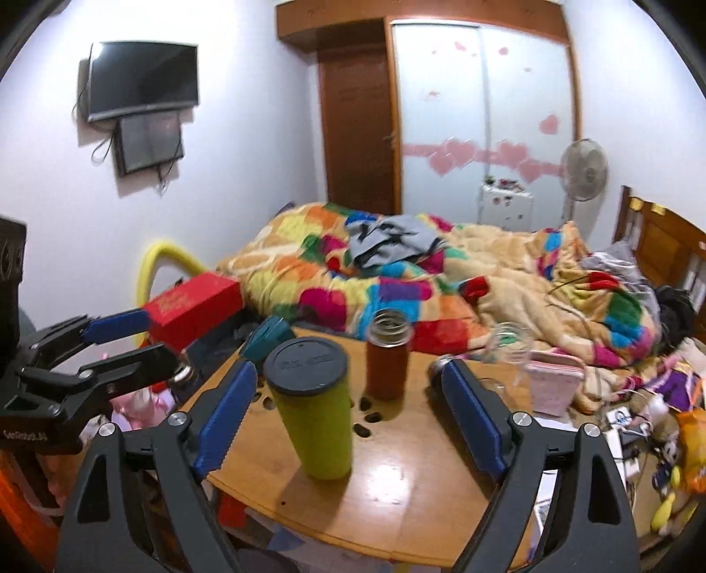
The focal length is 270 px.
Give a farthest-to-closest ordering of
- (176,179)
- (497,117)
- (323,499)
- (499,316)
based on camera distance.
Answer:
(497,117) → (176,179) → (499,316) → (323,499)

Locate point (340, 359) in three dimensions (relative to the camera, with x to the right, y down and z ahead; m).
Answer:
(-0.004, 0.050, 0.200)

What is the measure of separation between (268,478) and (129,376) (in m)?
0.266

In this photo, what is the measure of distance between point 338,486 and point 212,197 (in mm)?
1756

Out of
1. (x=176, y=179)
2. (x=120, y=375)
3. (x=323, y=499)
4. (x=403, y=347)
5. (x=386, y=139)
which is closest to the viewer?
(x=120, y=375)

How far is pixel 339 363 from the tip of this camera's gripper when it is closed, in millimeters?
70

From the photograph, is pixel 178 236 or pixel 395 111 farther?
pixel 395 111

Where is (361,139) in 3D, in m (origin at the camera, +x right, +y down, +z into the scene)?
(0.162, -1.632, 2.574)

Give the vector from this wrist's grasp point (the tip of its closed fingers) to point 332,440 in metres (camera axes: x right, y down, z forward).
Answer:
(-0.013, 0.091, 0.082)

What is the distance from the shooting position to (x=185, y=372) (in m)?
0.486

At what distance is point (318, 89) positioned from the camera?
2362 mm

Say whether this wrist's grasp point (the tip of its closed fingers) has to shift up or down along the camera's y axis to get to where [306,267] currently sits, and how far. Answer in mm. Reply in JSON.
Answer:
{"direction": "up", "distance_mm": 107}

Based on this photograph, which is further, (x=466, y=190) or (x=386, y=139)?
(x=386, y=139)

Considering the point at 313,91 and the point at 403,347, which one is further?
the point at 313,91

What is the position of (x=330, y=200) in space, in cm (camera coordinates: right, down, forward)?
(-18.9, -107.7, 307.8)

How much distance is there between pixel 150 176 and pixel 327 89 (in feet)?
7.300

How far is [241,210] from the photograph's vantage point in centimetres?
184.2

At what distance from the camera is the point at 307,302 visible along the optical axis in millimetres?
699

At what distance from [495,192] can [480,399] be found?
1814 millimetres

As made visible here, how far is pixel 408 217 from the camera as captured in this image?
1.076 m

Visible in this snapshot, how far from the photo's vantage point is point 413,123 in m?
1.838

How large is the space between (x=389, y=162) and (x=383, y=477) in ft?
9.360

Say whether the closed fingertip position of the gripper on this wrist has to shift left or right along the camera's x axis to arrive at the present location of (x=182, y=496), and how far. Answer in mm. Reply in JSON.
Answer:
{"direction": "left", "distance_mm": 43}

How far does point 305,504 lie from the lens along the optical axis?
23.8 centimetres

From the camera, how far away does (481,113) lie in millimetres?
1588

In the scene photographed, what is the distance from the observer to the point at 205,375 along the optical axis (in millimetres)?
614

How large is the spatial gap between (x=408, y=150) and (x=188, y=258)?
5.972ft
